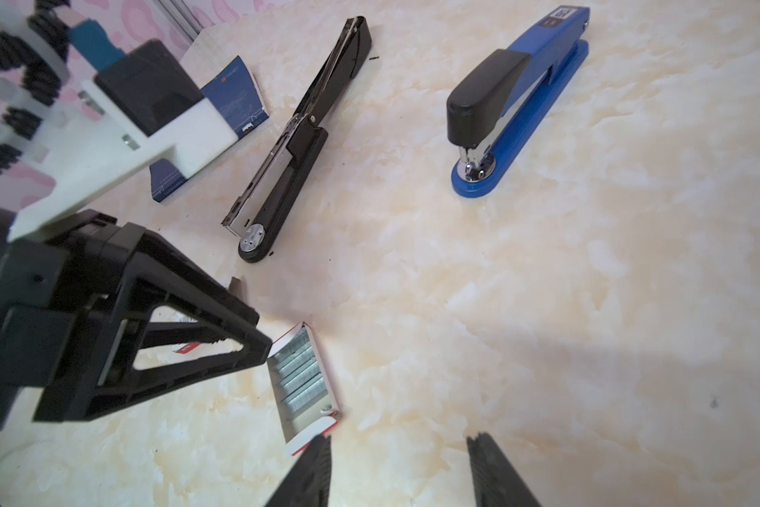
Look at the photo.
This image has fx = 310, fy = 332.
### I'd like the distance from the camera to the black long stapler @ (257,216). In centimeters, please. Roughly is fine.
30cm

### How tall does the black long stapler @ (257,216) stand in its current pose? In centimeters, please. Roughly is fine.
3cm

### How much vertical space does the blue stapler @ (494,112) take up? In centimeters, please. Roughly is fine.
7cm

